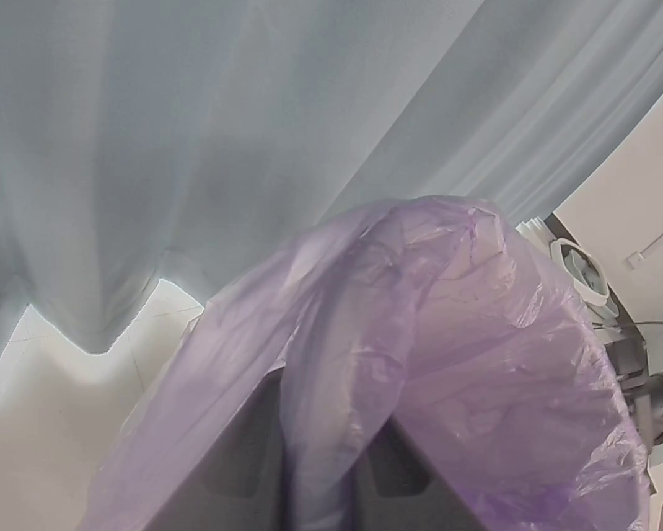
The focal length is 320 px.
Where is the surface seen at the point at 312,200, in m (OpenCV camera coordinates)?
(-0.018, -0.063, 0.309)

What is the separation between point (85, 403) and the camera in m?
0.364

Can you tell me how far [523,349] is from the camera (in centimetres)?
17.5

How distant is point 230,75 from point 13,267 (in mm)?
337

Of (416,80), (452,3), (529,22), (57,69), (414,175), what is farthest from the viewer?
(414,175)

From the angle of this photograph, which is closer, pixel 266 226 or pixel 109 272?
pixel 109 272

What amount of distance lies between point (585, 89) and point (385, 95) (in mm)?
635

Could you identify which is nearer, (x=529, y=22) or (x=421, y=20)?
(x=421, y=20)

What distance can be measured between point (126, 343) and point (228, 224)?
266 mm

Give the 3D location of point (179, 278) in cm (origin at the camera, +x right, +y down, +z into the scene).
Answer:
(-23.6, 2.6, 47.6)

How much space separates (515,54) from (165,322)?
0.627 m

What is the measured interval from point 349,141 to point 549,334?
20.4cm

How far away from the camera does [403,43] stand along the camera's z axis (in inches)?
7.55

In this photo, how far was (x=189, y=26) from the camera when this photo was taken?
14.8 centimetres

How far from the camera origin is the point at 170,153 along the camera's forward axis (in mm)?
244

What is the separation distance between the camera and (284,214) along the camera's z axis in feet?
1.089

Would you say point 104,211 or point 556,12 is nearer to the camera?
point 104,211

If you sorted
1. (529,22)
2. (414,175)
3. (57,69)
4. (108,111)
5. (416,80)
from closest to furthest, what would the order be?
(57,69), (108,111), (416,80), (529,22), (414,175)

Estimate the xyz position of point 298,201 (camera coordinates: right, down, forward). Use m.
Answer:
(-0.032, -0.063, 0.315)

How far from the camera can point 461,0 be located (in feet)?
0.527

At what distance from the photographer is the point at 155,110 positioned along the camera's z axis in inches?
6.87

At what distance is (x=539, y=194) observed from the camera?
1.099 meters

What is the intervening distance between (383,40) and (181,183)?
251 millimetres
